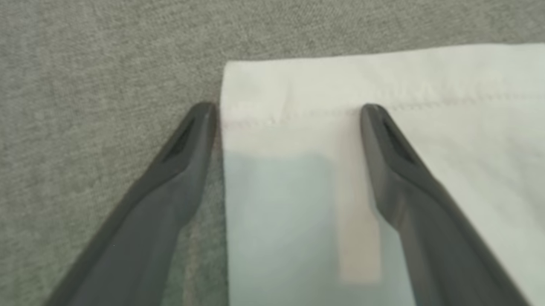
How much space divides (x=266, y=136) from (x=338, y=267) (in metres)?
0.04

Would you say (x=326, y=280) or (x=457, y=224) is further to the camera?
(x=326, y=280)

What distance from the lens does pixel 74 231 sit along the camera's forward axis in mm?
89

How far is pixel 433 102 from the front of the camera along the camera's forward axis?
102mm

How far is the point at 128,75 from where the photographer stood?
97 millimetres

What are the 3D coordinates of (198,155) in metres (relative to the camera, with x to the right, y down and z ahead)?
(-0.017, 0.000, 0.086)

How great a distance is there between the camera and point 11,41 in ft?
0.32

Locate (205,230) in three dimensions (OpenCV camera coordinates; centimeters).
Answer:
(-1.6, 1.8, 9.1)

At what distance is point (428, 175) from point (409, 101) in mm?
31

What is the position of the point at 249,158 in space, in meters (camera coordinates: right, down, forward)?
(-0.006, 0.001, 0.096)

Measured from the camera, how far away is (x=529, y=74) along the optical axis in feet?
0.34

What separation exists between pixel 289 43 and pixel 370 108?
0.098ft

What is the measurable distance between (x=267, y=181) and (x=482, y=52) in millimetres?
76

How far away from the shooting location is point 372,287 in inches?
3.52

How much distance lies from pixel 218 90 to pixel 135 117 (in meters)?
0.02

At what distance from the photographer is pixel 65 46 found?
9.8cm

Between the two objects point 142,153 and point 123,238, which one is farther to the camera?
point 142,153

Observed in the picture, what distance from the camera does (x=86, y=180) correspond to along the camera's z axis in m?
0.09

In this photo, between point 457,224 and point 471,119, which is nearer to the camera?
point 457,224

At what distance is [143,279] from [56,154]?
0.148ft

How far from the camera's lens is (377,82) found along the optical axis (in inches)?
4.02
